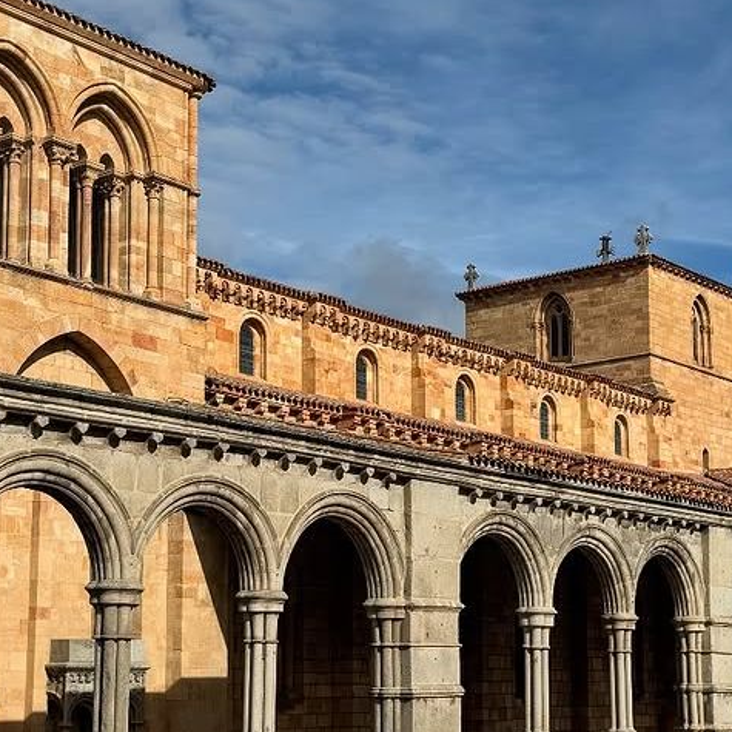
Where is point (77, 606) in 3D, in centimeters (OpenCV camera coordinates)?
(-433, 362, 2275)

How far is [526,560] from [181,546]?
537cm

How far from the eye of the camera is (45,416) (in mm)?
15669

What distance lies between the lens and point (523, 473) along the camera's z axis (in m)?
22.5

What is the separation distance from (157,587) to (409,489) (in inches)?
207

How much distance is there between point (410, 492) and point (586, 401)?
23.2 metres

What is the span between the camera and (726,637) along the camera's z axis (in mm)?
26440

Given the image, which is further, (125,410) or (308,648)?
(308,648)

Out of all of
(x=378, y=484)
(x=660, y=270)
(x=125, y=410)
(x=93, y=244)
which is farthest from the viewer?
(x=660, y=270)

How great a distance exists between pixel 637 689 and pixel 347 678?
34.7 ft

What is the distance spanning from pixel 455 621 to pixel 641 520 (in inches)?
219

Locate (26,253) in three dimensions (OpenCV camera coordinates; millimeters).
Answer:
(-4979, -1646, 22390)

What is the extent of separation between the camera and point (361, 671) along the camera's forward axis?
2708 centimetres

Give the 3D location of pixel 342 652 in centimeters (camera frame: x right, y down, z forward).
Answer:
(-41, 510, 2692)

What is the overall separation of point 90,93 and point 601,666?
55.3 ft

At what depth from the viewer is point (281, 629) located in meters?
26.3

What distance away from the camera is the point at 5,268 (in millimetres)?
21690

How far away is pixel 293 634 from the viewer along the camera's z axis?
26.5 m

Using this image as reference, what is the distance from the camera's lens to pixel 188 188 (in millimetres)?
25137

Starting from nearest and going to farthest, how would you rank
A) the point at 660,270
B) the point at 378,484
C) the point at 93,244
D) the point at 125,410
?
the point at 125,410 < the point at 378,484 < the point at 93,244 < the point at 660,270

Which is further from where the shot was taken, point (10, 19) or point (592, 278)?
point (592, 278)

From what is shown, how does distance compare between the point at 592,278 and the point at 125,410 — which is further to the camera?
the point at 592,278

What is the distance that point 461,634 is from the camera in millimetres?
30737
